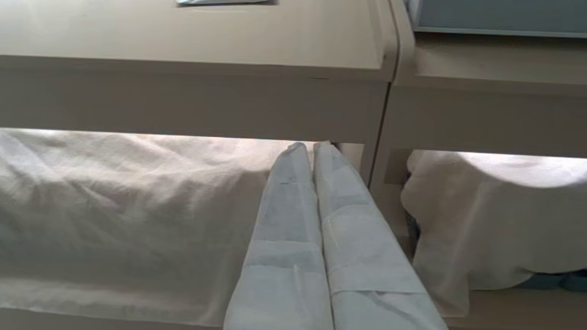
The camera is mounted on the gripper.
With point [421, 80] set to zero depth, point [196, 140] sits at 0.338 meters.
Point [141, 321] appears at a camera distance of 0.845 meters.
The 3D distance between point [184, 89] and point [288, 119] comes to 0.117 meters.
